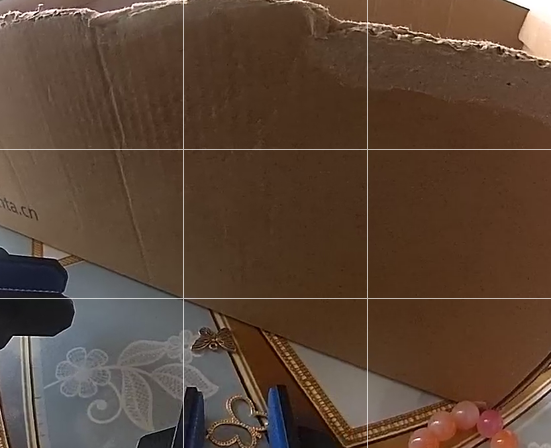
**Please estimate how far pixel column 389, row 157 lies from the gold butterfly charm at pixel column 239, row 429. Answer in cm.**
Somewhere around 9.2cm.

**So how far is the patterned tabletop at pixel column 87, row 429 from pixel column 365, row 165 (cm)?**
11.6cm or so.

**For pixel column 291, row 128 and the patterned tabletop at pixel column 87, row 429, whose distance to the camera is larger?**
The patterned tabletop at pixel column 87, row 429 is further away.

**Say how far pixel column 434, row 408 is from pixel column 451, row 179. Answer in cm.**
Just about 8.6cm.

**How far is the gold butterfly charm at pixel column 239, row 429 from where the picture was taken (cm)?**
11.6cm, roughly.

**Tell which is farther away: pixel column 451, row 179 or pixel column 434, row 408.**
Looks like pixel column 434, row 408.

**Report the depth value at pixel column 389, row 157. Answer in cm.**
Looks like 8.5cm.

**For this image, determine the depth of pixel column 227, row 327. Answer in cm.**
Roughly 14.7cm from the viewpoint.

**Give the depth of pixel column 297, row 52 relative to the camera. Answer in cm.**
Estimated at 7.8cm.

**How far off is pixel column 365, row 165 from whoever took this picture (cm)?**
It's roughly 8.9cm from the lens.

